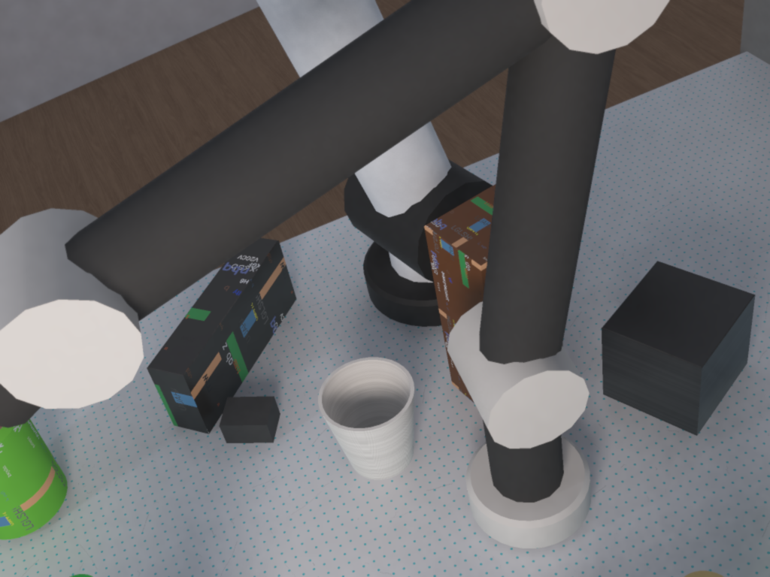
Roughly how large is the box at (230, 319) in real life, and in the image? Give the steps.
Real size ≈ 19.4 cm
Endpoints: (169, 414), (279, 244)
Apparent size = √((279 − 169)² + (414 − 244)²) = 202 px
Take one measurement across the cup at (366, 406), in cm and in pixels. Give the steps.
Real size ≈ 10.0 cm
Endpoints: (366, 357), (366, 477)
Apparent size = 477 − 357 = 120 px
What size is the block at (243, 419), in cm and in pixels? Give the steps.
Real size ≈ 5.0 cm
Endpoints: (221, 419), (278, 419)
Apparent size = 278 − 221 = 57 px
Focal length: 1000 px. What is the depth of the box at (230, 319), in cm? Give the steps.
Depth = focal length × real size / apparent size = 1000 × 19.4 / 202 = 96.0 cm
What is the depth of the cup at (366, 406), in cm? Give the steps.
Depth = focal length × real size / apparent size = 1000 × 10.0 / 120 = 83.3 cm
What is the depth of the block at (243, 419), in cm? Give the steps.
Depth = focal length × real size / apparent size = 1000 × 5.0 / 57 = 87.7 cm
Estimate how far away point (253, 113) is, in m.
0.510
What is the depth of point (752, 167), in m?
1.064
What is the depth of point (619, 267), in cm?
98.5
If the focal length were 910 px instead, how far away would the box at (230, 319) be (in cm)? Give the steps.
Depth = focal length × real size / apparent size = 910 × 19.4 / 202 = 87.4 cm
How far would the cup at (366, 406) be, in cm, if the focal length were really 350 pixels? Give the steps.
Depth = focal length × real size / apparent size = 350 × 10.0 / 120 = 29.2 cm
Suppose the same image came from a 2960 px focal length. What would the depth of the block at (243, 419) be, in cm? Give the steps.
Depth = focal length × real size / apparent size = 2960 × 5.0 / 57 = 259.6 cm
